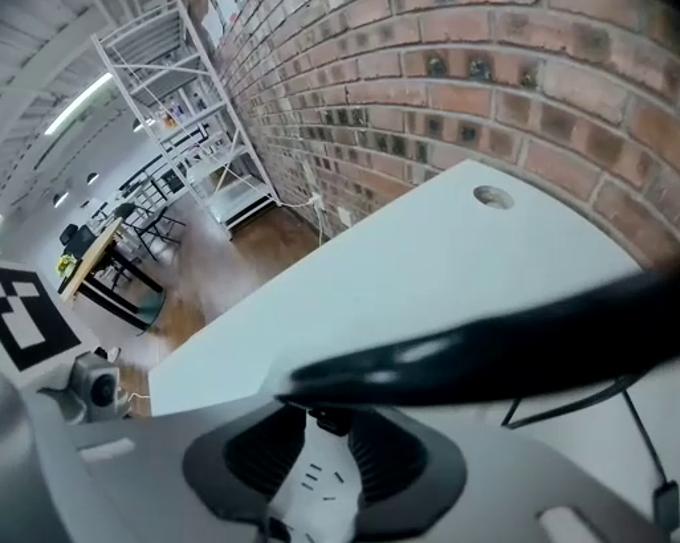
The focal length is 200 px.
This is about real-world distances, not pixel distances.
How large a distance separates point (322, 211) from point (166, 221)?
304.0 centimetres

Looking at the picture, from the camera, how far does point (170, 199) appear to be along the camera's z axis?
319.9cm

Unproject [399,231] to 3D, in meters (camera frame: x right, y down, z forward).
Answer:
(0.069, -0.048, 0.229)

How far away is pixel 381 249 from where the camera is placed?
217mm

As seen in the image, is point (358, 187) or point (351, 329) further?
point (358, 187)

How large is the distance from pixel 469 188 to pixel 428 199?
0.235 ft

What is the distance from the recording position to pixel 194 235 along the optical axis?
6.726 ft

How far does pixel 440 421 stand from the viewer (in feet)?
0.364

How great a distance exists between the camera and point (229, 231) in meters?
1.732

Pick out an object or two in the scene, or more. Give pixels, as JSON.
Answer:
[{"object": "black cord", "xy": [507, 341]}]

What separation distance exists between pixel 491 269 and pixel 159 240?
356.6 cm

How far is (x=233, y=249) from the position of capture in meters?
1.624

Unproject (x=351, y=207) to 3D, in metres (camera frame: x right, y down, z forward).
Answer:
(0.049, -0.263, 0.808)

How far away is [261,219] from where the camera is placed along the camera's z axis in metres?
1.811

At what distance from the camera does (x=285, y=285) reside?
0.701 ft

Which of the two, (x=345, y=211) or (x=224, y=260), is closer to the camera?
(x=345, y=211)

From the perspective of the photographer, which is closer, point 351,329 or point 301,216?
point 351,329

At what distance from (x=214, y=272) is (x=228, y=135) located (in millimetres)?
1657
